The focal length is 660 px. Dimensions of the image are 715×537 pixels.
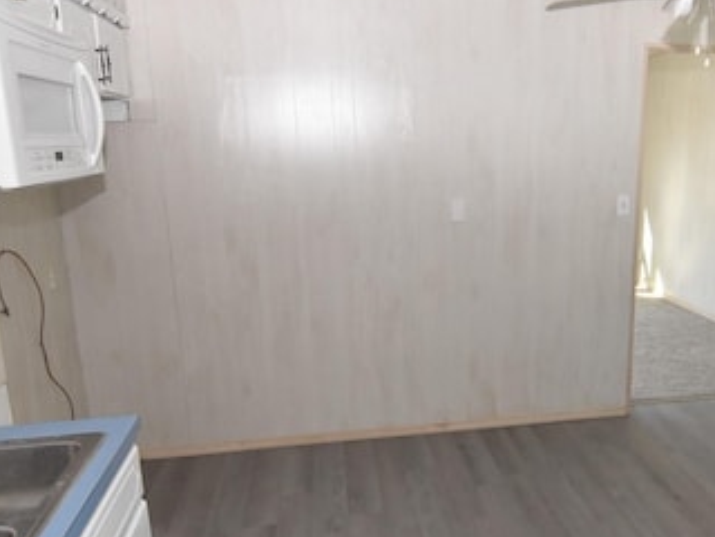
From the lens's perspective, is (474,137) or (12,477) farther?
(474,137)

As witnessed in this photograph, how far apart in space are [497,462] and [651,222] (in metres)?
4.40

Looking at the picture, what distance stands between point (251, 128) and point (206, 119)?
209mm

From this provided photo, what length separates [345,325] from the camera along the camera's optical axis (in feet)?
11.9

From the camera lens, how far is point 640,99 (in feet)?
11.3

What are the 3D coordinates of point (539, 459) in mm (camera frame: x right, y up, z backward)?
(967, -1012, -3328)

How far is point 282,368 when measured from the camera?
12.0ft

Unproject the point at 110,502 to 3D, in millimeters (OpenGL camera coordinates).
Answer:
(-555, -544, -1631)

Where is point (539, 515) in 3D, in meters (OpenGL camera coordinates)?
(0.82, -1.11, -2.82)

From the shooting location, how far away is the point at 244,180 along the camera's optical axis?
11.4 feet

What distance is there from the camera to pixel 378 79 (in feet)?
11.1

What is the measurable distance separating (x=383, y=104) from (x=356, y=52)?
275 mm

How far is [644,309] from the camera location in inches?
237

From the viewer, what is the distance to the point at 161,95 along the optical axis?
11.1 feet

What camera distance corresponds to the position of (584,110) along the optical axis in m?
3.45

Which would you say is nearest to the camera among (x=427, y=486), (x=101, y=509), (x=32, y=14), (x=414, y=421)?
(x=101, y=509)

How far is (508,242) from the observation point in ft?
11.7

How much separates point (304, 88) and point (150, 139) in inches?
30.6

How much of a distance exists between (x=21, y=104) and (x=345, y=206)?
6.12ft

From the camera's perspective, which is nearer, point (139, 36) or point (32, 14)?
point (32, 14)

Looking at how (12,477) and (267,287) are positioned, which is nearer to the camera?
(12,477)

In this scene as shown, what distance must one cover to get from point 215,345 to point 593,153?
2285 mm

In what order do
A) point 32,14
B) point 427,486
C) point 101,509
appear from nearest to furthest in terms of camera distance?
point 101,509 < point 32,14 < point 427,486
